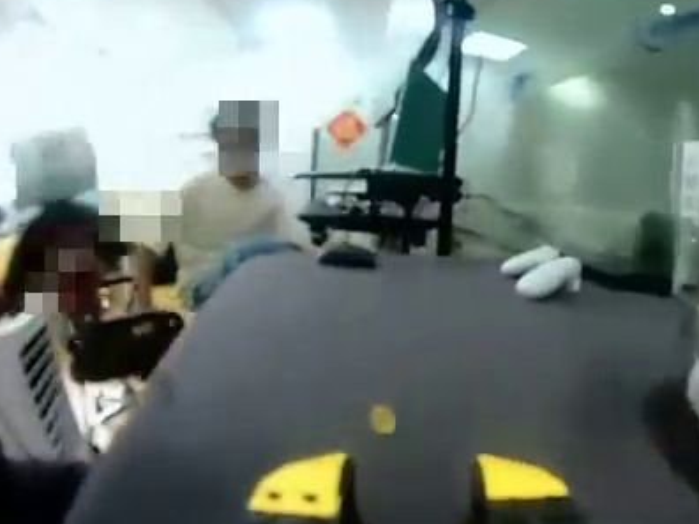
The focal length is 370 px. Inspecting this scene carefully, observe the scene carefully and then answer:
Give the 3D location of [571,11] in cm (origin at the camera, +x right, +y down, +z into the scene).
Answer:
(55.2, -70.1, 69.8)

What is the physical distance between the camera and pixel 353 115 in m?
3.401

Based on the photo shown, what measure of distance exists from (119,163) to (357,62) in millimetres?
2520

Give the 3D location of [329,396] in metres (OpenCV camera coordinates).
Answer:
(-0.015, 0.085, 0.227)

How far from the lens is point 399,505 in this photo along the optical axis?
0.440 ft

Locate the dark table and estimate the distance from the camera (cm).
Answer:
(537, 373), 24.8 cm

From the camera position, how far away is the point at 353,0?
3.027 m

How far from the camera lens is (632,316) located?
0.378 m

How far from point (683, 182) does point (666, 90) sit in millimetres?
188

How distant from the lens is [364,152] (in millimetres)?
3419

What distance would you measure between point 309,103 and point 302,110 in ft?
0.326

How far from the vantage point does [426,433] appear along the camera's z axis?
18.5 cm

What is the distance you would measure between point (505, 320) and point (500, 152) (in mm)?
1023

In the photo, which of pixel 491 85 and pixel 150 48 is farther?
pixel 150 48

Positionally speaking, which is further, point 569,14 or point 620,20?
point 569,14

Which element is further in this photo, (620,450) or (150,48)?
(150,48)

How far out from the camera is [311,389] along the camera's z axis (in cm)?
23.4

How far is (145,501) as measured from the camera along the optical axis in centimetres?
12.3
